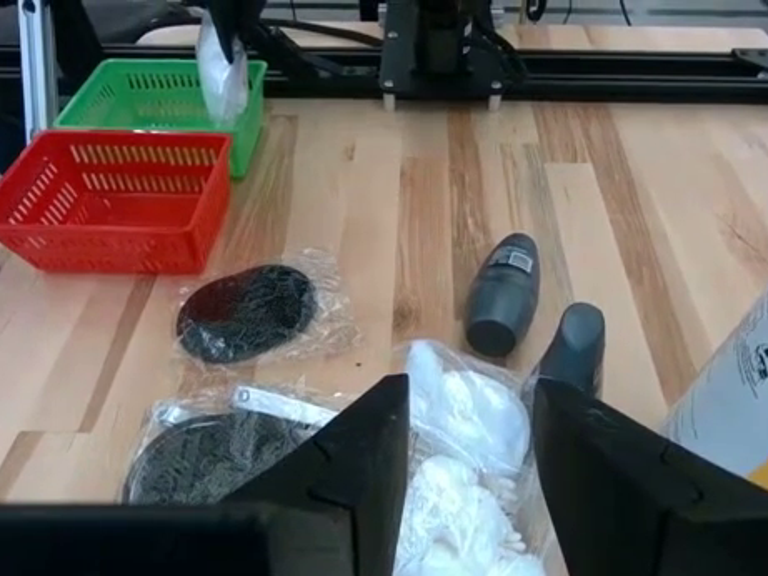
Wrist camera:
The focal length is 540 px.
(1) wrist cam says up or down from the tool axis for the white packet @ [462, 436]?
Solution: down
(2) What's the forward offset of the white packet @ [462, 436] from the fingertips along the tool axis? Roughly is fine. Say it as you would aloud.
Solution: fourteen centimetres
